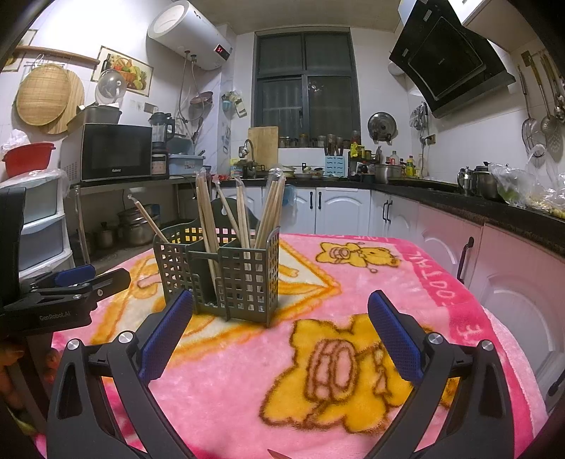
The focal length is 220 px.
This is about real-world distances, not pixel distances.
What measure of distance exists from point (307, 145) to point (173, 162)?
132.5 centimetres

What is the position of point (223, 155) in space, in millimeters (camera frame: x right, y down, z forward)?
(-574, -780, 2048)

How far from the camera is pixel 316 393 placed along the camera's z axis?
16.2 cm

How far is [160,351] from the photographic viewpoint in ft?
0.226

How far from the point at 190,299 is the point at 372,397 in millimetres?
186

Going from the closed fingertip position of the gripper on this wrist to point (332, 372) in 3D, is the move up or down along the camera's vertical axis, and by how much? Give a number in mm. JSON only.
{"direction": "down", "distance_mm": 110}

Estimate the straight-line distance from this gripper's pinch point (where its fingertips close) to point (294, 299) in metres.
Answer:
0.218

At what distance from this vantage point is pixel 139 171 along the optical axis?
0.875m

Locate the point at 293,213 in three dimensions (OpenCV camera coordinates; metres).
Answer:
(0.099, -0.142, 1.631)

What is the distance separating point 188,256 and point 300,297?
7.36 inches

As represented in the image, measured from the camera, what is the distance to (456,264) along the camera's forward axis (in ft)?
1.378

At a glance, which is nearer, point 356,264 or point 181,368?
point 181,368

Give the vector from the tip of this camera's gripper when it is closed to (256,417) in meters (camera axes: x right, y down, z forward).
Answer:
(-0.021, 0.123, 0.006)

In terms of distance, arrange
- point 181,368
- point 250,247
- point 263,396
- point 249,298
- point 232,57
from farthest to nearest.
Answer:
point 232,57, point 250,247, point 249,298, point 181,368, point 263,396

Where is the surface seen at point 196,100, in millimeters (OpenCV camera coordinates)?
(-802, -1251, 1675)

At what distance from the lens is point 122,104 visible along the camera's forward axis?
996 mm

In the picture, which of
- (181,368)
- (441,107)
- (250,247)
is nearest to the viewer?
(181,368)

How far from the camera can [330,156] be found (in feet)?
6.474

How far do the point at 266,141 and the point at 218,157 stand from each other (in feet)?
1.659

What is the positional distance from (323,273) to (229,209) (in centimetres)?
22.8

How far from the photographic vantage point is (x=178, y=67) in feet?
4.602

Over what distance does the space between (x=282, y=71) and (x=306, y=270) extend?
2.460 metres

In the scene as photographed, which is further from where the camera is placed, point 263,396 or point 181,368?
point 181,368

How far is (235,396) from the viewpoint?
0.518 ft

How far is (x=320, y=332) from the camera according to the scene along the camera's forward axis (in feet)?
0.826

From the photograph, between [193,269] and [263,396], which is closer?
[263,396]

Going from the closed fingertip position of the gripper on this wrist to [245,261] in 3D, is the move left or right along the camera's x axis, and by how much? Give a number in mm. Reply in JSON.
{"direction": "left", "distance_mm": 43}
